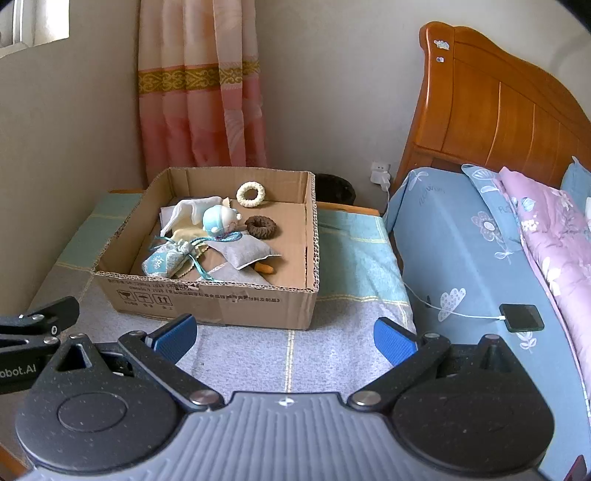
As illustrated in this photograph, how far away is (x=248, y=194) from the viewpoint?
0.466 meters

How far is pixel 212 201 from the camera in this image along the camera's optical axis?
0.416 metres

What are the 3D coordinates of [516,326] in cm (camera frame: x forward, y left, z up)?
(44.7, -52.8, -16.7)

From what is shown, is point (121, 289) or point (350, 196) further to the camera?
point (350, 196)

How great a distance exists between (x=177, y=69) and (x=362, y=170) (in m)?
0.908

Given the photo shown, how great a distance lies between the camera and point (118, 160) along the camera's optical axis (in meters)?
0.573

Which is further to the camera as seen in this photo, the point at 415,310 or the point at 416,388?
the point at 415,310

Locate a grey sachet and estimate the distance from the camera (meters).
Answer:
(243,252), 0.334 meters

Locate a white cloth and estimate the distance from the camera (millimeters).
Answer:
[185,211], 367 millimeters

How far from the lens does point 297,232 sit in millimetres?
420

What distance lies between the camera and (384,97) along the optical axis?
949 mm

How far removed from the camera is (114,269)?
0.302 meters

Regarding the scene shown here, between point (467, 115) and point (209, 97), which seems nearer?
point (209, 97)

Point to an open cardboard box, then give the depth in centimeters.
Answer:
[221, 301], 27.5 centimeters

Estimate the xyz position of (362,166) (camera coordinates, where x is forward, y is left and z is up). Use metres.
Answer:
(1.187, -0.348, 0.399)

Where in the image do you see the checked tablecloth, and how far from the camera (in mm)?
(332, 352), 300 mm

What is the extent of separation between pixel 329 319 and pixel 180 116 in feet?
2.090

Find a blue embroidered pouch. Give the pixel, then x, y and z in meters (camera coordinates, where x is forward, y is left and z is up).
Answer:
(164,260), at (0.329, 0.155, -0.009)

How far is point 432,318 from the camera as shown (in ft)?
2.396

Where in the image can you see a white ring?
[250, 193]

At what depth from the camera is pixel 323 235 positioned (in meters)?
0.438

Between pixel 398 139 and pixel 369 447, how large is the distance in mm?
1262

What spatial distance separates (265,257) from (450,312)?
59.0 centimetres
